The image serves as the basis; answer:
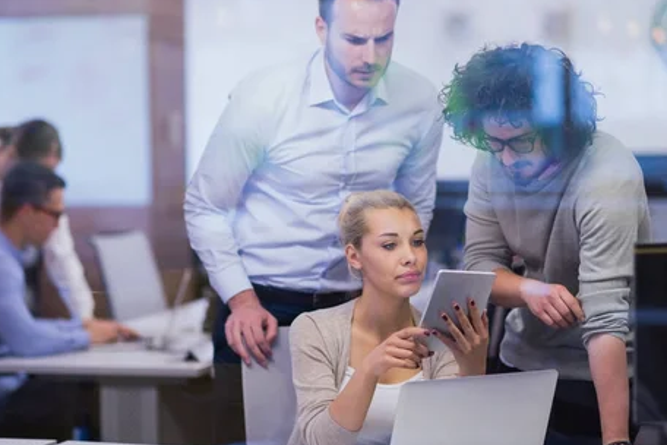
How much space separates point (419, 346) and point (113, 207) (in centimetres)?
304

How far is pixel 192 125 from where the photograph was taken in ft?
13.1

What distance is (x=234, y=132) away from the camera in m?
3.69

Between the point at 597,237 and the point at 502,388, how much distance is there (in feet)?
2.73

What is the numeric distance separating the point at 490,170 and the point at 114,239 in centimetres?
249

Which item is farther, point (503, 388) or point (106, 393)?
point (106, 393)

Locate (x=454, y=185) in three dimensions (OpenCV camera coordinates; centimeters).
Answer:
(37, -11, 355)

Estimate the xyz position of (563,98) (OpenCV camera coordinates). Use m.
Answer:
(0.67, -0.36, 3.35)

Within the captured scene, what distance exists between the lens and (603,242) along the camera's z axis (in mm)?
3088

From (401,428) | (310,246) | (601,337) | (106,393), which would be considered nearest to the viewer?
(401,428)

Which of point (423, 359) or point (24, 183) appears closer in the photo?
point (423, 359)

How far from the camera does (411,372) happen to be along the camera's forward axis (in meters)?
2.81

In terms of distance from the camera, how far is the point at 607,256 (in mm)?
3069

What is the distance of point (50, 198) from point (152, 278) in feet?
2.87

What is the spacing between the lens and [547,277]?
3.24m

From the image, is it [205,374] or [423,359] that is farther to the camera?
[205,374]

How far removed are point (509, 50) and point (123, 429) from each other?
6.90 feet

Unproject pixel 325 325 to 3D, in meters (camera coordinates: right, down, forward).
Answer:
(-0.02, 0.25, 2.82)

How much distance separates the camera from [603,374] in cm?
306

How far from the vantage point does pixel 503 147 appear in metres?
3.27

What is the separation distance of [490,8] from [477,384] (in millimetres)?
1669

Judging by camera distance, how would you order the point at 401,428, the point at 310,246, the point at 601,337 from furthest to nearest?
the point at 310,246 > the point at 601,337 > the point at 401,428

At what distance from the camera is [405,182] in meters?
3.57
